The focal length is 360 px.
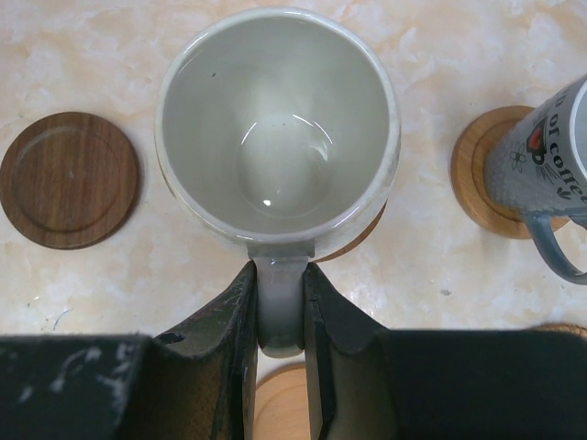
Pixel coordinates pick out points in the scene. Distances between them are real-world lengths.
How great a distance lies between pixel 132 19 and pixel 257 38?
17.5 cm

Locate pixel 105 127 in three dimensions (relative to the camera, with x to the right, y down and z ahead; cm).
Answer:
(-12.2, -6.2, 23.1)

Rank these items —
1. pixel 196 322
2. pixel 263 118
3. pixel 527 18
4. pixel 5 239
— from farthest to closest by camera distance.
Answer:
pixel 527 18, pixel 5 239, pixel 263 118, pixel 196 322

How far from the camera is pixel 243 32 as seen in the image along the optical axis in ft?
0.397

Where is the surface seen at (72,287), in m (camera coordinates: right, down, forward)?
(-0.141, 0.041, 0.227)

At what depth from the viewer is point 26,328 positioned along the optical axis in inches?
8.80

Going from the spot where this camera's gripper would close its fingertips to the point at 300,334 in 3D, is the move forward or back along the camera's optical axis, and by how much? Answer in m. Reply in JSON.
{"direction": "back", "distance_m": 0.023}

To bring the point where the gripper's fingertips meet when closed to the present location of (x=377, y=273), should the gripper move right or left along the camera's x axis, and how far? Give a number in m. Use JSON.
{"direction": "right", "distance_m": 0.058}

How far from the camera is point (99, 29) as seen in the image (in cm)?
24.5

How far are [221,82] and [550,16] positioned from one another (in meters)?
0.261

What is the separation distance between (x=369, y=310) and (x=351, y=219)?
0.131 meters

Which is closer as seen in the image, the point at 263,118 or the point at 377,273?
the point at 263,118

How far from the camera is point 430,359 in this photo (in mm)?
35

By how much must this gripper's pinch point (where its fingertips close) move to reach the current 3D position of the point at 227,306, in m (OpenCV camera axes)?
(-0.015, 0.003, -0.050)

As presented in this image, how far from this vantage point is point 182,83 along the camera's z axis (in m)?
0.120

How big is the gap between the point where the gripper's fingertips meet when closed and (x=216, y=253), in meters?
0.094

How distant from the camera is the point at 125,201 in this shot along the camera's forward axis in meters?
0.227

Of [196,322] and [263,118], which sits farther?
[263,118]

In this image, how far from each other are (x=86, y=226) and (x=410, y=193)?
21.0 cm

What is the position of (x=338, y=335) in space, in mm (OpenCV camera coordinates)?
(10, 25, 79)

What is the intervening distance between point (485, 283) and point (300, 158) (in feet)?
0.527

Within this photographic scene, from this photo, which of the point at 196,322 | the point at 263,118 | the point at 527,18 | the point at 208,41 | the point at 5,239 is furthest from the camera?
the point at 527,18

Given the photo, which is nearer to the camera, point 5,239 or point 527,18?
point 5,239

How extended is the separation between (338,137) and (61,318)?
0.674 ft

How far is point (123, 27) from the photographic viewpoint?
0.246 metres

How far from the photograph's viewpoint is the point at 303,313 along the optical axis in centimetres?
12.6

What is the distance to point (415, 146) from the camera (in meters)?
0.242
